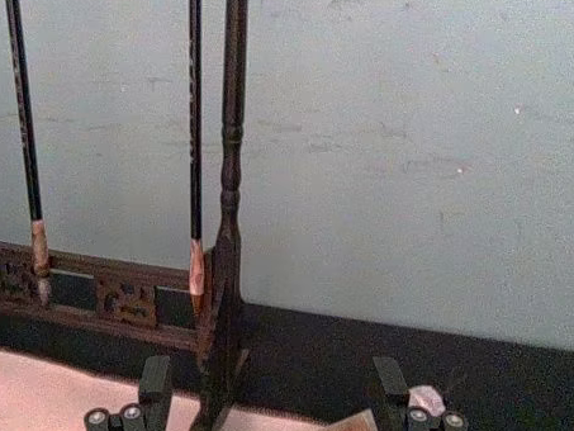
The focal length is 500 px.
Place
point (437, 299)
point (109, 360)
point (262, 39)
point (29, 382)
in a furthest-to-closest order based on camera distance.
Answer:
point (437, 299), point (262, 39), point (109, 360), point (29, 382)

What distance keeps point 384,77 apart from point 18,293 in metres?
0.340

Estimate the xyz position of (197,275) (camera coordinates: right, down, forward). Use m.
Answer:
(-0.057, 0.038, 0.313)

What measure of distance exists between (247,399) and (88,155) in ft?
0.973

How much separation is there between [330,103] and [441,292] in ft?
0.659

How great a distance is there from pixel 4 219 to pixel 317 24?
0.410 meters

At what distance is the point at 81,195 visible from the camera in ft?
1.705

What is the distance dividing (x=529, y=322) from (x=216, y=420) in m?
0.298

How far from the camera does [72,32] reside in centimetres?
46.1

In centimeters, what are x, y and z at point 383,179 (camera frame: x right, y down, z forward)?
(8.4, -3.2, 44.8)

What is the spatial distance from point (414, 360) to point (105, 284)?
0.261 meters

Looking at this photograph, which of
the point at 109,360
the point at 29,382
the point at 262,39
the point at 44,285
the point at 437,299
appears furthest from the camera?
the point at 437,299

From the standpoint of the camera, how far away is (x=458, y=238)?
0.452 m

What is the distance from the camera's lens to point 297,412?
0.365 m

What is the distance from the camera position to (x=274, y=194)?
18.67 inches

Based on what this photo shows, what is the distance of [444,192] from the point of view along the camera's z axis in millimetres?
441

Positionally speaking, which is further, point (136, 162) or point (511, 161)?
point (136, 162)

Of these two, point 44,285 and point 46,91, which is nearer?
point 44,285

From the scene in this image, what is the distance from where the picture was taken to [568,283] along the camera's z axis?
17.51 inches

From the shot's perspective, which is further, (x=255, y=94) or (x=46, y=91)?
(x=46, y=91)

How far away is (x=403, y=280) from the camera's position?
1.560 feet

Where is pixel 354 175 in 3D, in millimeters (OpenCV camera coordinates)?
(59, -36, 453)

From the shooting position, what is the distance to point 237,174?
0.988 ft
